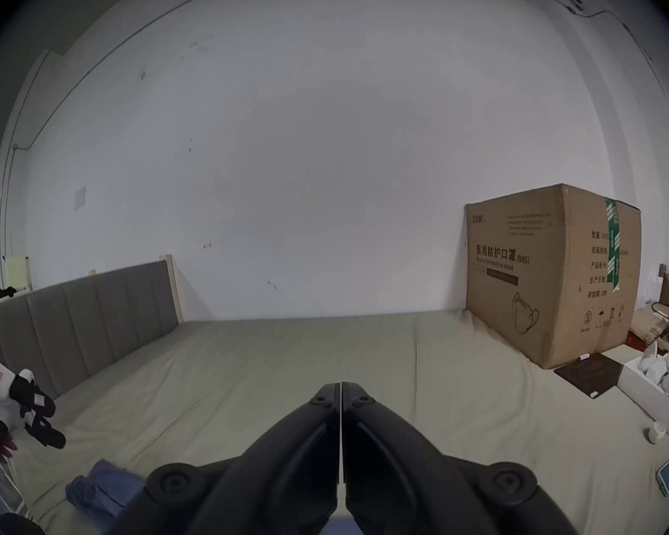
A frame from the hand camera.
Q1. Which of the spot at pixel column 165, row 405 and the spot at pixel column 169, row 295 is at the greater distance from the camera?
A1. The spot at pixel column 169, row 295, I'd say.

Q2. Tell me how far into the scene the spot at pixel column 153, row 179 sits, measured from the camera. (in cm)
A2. Looks like 108.4 centimeters.

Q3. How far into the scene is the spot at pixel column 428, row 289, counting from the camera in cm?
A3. Depth: 105.4 centimeters.

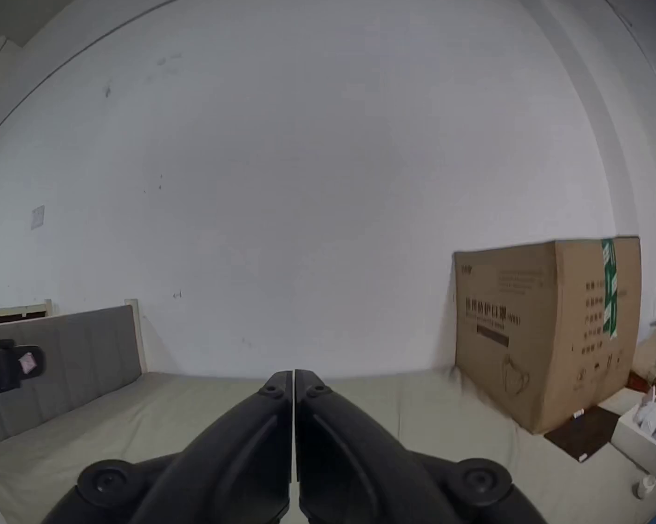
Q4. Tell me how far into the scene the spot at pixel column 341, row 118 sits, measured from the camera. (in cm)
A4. Looks like 111.3 centimeters.

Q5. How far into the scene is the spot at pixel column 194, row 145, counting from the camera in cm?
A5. Depth: 111.8 centimeters.

